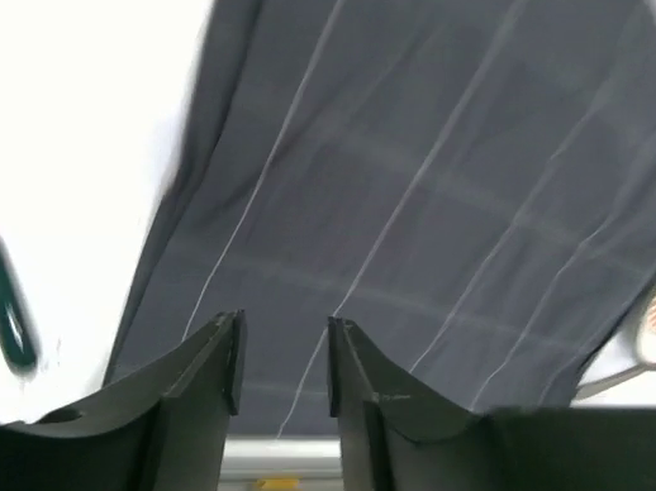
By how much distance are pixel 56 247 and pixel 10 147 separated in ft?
0.176

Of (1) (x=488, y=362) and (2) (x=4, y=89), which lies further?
(1) (x=488, y=362)

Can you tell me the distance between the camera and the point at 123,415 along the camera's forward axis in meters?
0.072

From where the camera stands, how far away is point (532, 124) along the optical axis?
341mm

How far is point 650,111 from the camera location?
1.271 feet

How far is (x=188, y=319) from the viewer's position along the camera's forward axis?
0.970 feet

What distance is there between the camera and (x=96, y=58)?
0.716ft

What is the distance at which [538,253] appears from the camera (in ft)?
1.346

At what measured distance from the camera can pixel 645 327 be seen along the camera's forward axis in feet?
1.780

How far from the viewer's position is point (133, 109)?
23.4 cm

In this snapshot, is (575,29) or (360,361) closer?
(360,361)

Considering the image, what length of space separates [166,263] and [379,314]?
16.3 cm

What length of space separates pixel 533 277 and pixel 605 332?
15.5 cm

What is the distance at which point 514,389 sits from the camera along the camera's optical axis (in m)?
0.499

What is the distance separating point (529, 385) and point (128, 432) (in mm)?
517

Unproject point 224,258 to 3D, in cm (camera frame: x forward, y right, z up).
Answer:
(29.0, -6.1, -0.8)

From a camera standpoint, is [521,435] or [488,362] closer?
[521,435]

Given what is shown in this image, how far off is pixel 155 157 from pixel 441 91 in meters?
0.168

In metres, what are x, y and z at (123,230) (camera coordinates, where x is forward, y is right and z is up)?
(0.258, -0.108, 0.008)

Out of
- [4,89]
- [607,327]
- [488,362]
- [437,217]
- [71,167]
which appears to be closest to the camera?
[4,89]

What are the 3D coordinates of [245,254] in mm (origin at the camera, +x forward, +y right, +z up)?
(296, -50, -6)

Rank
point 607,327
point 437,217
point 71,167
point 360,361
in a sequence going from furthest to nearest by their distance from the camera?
point 607,327 > point 437,217 > point 71,167 > point 360,361

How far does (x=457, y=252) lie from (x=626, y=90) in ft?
0.535
